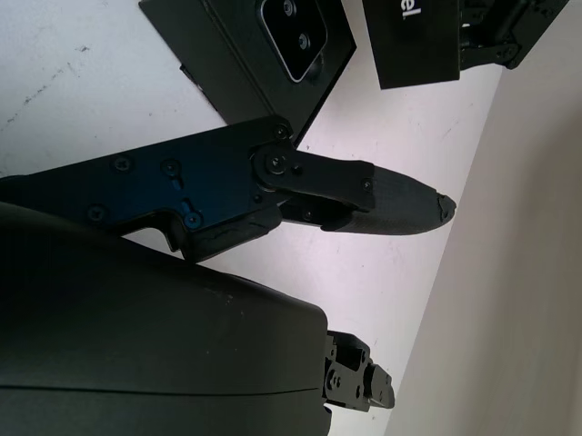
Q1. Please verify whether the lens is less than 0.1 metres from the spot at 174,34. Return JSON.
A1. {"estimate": false}

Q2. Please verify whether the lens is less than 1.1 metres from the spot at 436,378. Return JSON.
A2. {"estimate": true}

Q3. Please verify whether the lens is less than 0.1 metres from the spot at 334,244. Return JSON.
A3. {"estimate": false}

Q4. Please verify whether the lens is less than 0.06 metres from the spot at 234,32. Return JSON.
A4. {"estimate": false}

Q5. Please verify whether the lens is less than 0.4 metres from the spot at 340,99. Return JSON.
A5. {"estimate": true}

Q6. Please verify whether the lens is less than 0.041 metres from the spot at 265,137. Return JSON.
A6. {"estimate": false}

